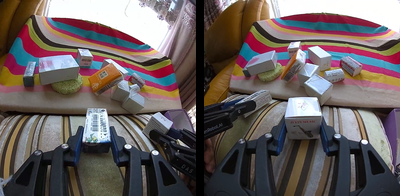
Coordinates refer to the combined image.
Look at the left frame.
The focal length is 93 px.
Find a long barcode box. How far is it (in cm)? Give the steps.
Location: (96, 126)
Endpoints: (84, 130), (109, 130)
Size in the image = 109 - 84 = 25 px
True size ≈ 2.9 cm
Distance from the camera = focal length · true size / size in the image = 93 · 2.9 / 25 = 10.8 cm
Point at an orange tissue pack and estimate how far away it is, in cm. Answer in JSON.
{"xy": [106, 78], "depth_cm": 19.2}
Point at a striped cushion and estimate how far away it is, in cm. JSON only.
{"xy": [37, 135], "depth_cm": 10.5}
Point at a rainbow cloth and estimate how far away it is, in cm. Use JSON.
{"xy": [82, 39], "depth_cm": 46.7}
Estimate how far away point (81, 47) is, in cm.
39.7
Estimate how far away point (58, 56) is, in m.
0.189
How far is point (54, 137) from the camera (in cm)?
11.3
